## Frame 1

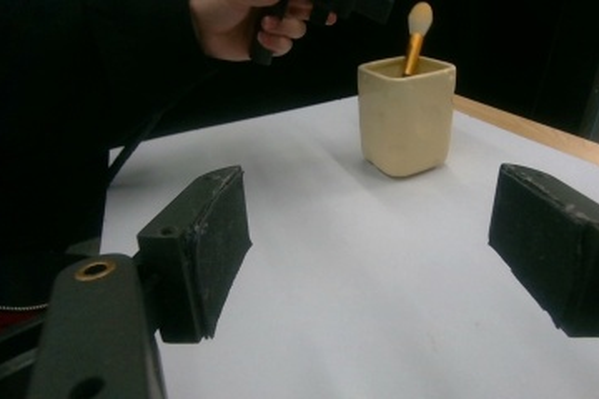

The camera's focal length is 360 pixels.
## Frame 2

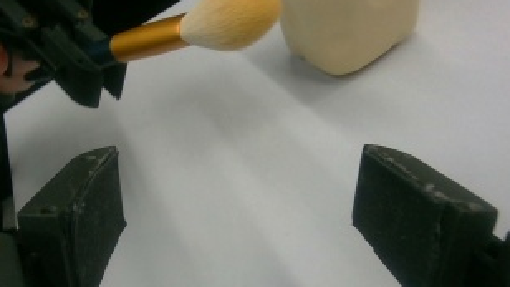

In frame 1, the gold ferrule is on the right.
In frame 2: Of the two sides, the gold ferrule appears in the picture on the left.
